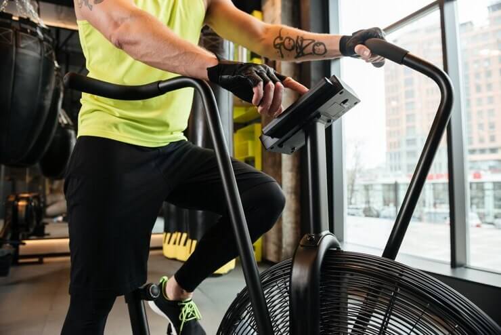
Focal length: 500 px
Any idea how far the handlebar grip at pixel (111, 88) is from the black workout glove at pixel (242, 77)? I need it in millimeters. roughly 431 mm
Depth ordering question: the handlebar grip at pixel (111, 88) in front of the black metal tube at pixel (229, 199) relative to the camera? no
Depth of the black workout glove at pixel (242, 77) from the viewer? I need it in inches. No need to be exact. Somewhere near 43 in.
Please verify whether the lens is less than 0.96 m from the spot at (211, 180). no
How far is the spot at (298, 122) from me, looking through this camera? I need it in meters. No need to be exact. I'd say 1.18 m.
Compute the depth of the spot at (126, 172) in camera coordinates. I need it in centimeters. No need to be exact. That's 148 cm.
